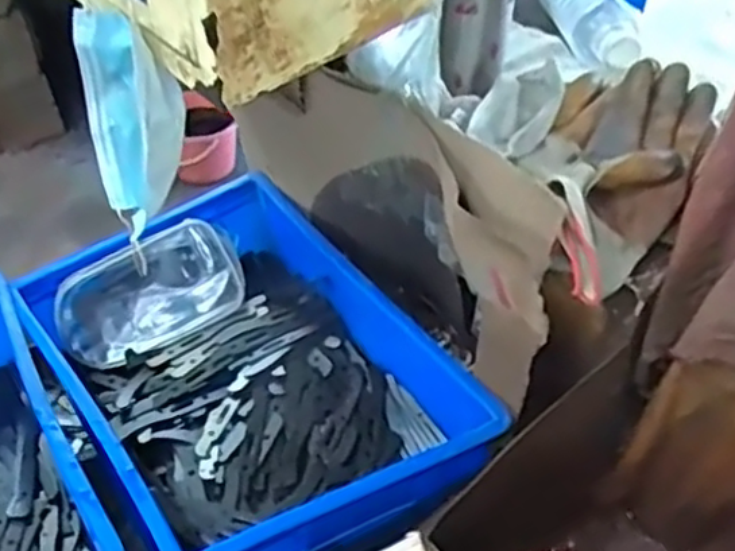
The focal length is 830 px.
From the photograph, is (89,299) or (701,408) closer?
(701,408)

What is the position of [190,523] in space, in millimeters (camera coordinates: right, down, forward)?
(-151, 213, 687)

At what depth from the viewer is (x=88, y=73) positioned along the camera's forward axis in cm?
61.2

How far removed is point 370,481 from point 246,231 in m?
0.370

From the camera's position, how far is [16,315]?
79.6 cm

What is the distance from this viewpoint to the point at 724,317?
0.532m

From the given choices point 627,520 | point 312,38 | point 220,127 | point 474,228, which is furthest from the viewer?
point 220,127

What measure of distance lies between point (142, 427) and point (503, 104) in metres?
0.428

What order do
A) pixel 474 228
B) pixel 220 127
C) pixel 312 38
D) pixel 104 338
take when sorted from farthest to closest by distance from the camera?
pixel 220 127
pixel 104 338
pixel 474 228
pixel 312 38

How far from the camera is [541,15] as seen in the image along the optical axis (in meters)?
0.949

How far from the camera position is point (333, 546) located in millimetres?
638

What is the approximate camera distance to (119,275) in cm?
83.0

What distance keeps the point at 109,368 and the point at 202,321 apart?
10.7 centimetres

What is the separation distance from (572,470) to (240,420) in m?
0.302

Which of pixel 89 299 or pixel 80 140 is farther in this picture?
pixel 80 140

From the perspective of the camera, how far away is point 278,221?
2.979 ft

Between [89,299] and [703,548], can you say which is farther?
[89,299]

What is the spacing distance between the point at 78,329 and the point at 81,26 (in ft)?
1.191

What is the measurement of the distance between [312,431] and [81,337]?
10.62 inches

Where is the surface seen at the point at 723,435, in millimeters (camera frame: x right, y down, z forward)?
(238, 109, 577)

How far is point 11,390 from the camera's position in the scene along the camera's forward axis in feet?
2.782

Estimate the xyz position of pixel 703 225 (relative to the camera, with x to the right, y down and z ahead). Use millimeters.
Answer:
(229, -33, 597)

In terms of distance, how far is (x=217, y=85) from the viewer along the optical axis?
52.9 cm
